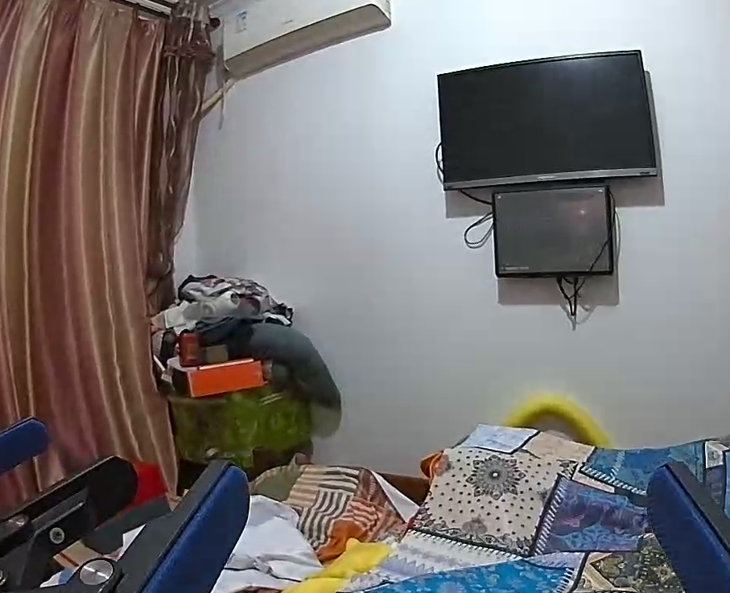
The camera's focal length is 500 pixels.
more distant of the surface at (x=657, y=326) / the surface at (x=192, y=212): surface at (x=192, y=212)
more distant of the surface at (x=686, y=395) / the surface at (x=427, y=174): surface at (x=427, y=174)
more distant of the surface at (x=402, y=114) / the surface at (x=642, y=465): surface at (x=402, y=114)
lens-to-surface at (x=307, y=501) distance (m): 1.27
